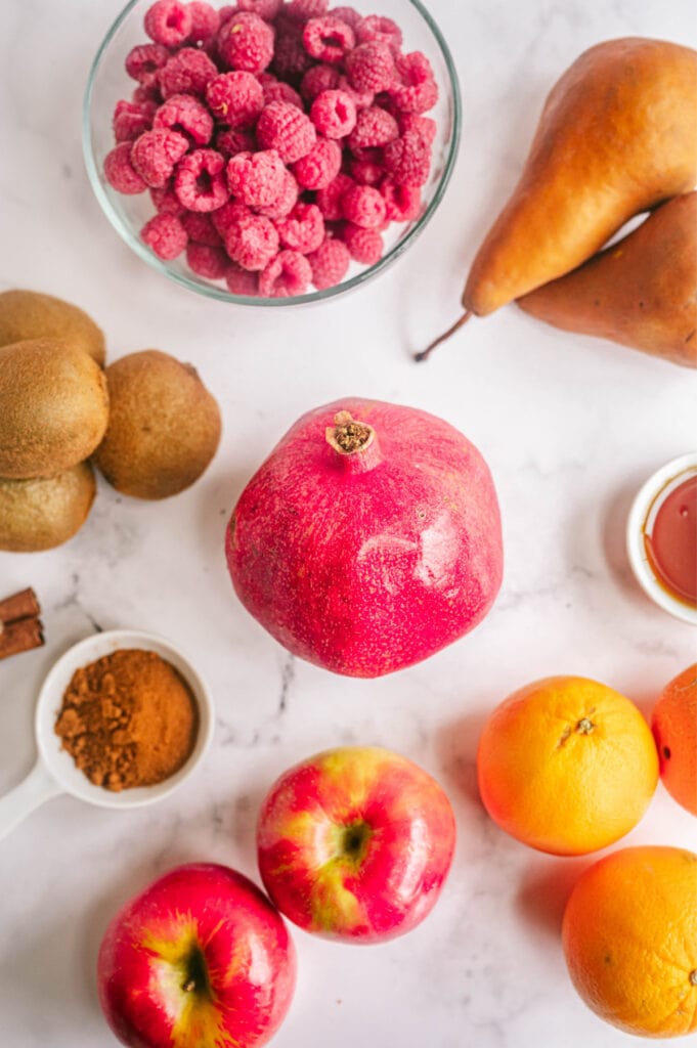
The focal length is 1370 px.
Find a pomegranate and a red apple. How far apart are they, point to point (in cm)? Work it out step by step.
Pomegranate: at (367, 538), depth ≈ 48.1 cm
Red apple: at (355, 844), depth ≈ 51.2 cm
Offset in the image plane ≈ 11.5 cm
Depth offset = 51.2 - 48.1 = 3.1 cm
Distance = √(offset in the image plane² + depth offset²) = √(11.5² + 3.1²) = 11.9 cm
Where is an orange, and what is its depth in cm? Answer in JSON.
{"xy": [567, 766], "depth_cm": 50.3}
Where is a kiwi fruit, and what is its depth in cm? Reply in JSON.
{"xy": [157, 426], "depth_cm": 52.2}
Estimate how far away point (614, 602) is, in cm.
57.0
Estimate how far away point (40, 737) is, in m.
0.543
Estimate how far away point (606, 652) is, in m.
0.569
